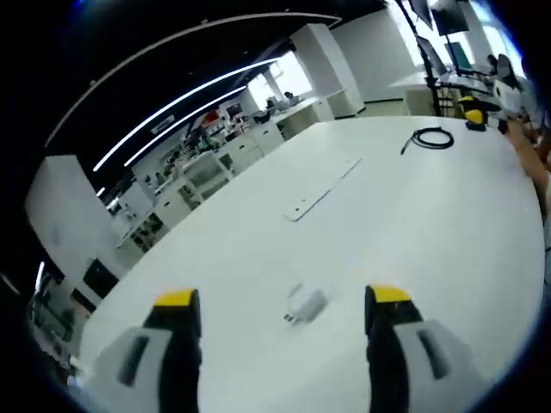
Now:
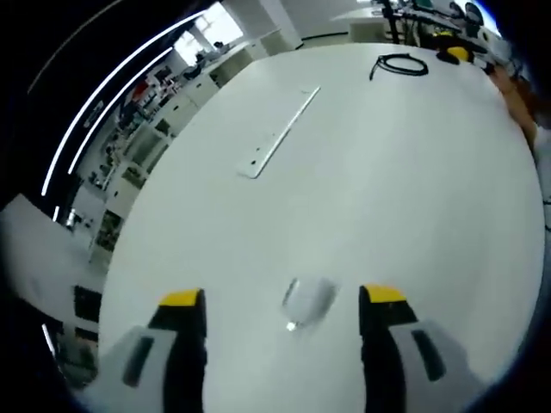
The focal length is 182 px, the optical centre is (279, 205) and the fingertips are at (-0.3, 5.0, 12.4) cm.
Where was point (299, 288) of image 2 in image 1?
[301, 289]
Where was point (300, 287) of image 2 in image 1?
[301, 288]
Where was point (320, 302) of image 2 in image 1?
[318, 303]
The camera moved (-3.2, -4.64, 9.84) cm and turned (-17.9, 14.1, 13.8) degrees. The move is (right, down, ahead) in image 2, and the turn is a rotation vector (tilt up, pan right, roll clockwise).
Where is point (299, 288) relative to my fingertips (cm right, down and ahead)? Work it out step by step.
In image 1: (301, 289)
Lens distortion: small
With the camera's turn undone = (301, 289) rotated by (17.9, -14.1, -13.8) degrees = (267, 225)
Parallax in y = 225 - 288 = -63 px
Pixels from centre = 225 - 205 = 20 px
Depth = (focal length · move down - pixels from centre · move ahead) / parallax = (182 · (-4.64) - 20 · 9.84) / (-63) = (-844.48 - 196.8) / (-63) = -1041.28 / (-63) = 16.5 cm
Right of the camera ≈ 1.9 cm
Down from the camera ≈ 8.1 cm
Offset = (right, down, depth) - fingertips = (1.9, 8.1, 16.5) - (-0.3, 5.0, 12.4) = (2.2, 3.1, 4.1) cm
Would closing now pinch that exact spot? no
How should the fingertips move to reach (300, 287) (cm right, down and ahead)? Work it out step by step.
In image 1: (301, 288)
Lens distortion: small
With the camera's turn undone = (301, 288) rotated by (17.9, -14.1, -13.8) degrees = (267, 224)
Parallax in y = 224 - 287 = -63 px
Pixels from centre = 224 - 205 = 19 px
Depth = (focal length · move down - pixels from centre · move ahead) / parallax = (182 · (-4.64) - 19 · 9.84) / (-63) = (-844.48 - 186.96) / (-63) = -1031.44 / (-63) = 16.4 cm
Right of the camera ≈ 2.0 cm
Down from the camera ≈ 7.9 cm
Offset = (right, down, depth) - fingertips = (2.0, 7.9, 16.4) - (-0.3, 5.0, 12.4) = (2.3, 2.9, 4.0) cm
Would closing now pinch that exact spot? no
